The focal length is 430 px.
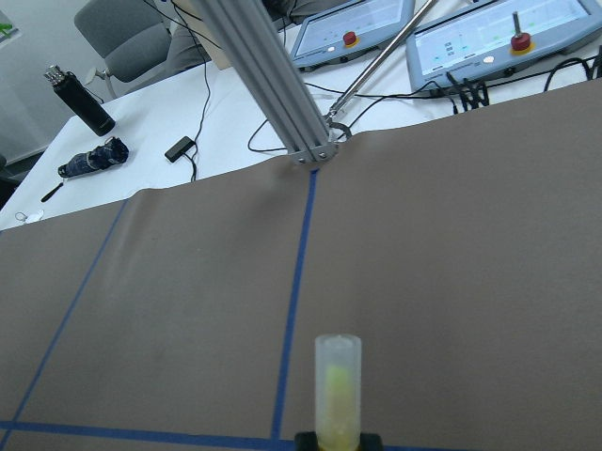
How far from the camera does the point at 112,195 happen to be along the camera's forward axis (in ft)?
3.512

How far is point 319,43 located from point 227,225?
23.82 inches

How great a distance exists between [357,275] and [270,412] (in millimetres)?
162

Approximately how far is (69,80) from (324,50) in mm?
764

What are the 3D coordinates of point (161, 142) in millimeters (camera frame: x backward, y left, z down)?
(-1133, 365, -213)

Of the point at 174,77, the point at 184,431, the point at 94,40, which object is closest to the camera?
the point at 184,431

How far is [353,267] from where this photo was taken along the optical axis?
47.7 centimetres

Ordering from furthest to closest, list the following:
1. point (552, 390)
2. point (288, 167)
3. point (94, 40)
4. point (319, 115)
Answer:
point (94, 40)
point (288, 167)
point (319, 115)
point (552, 390)

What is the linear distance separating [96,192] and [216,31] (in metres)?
0.782

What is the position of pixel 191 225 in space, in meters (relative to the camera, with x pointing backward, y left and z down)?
(-0.661, 0.167, 0.002)

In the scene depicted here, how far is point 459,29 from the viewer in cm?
79.3

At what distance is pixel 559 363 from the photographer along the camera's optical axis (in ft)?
1.094

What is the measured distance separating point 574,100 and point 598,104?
0.026m

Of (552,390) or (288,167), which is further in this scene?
(288,167)

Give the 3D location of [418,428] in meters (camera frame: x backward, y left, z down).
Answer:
(-0.349, -0.094, 0.165)

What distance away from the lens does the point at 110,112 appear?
4.751 feet

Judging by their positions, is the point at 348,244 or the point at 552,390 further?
the point at 348,244

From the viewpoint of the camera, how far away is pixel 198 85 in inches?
49.61

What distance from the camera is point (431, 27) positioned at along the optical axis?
33.16 inches

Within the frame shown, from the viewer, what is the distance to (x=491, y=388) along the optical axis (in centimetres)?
34.3

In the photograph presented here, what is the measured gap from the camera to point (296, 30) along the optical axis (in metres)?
1.171

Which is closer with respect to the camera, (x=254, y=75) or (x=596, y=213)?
(x=596, y=213)

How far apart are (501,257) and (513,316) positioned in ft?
0.197
